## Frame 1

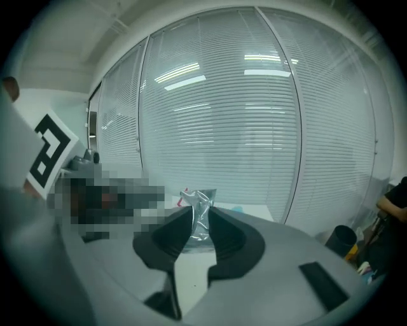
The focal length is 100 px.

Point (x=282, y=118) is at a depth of 15.5 inches.
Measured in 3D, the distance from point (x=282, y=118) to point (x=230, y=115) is 11.3 inches.
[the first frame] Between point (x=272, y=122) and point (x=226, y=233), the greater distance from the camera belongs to point (x=272, y=122).
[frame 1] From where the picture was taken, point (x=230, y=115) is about 18.6 inches away.
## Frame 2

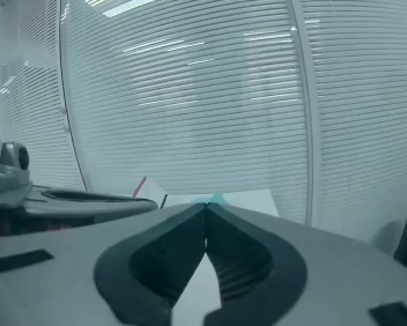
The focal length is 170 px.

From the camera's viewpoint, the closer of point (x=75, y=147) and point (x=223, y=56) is point (x=223, y=56).
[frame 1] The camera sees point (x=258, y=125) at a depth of 17.4 inches.
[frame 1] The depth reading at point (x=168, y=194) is 27.5 inches.
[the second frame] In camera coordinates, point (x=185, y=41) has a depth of 20.6 inches.
